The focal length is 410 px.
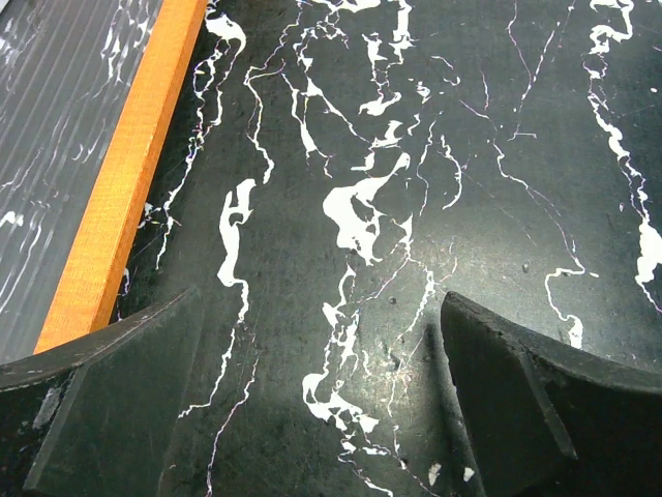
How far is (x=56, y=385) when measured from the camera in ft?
0.229

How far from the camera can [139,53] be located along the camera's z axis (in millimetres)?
220

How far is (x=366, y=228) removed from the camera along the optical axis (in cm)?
17.7

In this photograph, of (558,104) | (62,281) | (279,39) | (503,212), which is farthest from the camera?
(279,39)

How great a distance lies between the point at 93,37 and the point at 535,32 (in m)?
0.245

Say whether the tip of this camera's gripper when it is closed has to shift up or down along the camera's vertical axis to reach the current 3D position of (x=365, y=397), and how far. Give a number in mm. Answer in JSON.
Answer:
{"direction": "down", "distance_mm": 35}

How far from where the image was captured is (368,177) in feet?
0.613

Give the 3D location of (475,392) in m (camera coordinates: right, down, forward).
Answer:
(0.044, 0.041, 0.116)

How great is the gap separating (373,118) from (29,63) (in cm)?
19.2

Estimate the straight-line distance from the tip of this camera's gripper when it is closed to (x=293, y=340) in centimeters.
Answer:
2.2

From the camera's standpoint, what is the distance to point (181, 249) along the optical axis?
0.582ft

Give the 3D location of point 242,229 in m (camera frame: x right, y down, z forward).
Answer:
(-0.036, -0.010, 0.180)

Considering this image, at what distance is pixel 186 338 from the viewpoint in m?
0.135

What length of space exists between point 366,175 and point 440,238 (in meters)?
0.044

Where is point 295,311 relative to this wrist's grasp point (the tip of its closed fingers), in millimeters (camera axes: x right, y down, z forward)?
(-10, 5, 15)

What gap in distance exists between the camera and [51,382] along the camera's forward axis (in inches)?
2.71

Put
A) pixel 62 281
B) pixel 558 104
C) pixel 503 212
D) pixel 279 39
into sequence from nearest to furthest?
1. pixel 62 281
2. pixel 503 212
3. pixel 558 104
4. pixel 279 39

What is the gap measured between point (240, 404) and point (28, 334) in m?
0.092

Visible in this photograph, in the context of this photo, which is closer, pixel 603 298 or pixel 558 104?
pixel 603 298

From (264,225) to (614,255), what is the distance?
0.487 ft

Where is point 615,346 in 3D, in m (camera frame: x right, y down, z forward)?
(0.111, 0.036, 0.152)

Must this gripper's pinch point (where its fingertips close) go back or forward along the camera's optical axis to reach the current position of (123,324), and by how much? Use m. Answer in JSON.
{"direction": "back", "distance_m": 0.043}

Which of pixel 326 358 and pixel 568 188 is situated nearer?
pixel 326 358

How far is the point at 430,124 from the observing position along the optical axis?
0.197m

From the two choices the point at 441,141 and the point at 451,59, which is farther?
the point at 451,59

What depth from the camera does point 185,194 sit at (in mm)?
188

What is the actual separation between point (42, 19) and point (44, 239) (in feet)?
0.484
